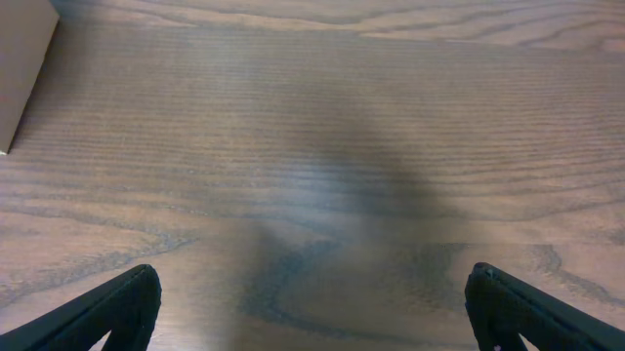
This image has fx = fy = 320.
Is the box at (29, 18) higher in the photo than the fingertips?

Yes.

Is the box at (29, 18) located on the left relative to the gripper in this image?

yes

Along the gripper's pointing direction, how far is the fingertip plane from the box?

That'd be 17.4 centimeters.

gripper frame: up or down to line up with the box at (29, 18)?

Move the gripper up.

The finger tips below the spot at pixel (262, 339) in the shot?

No.

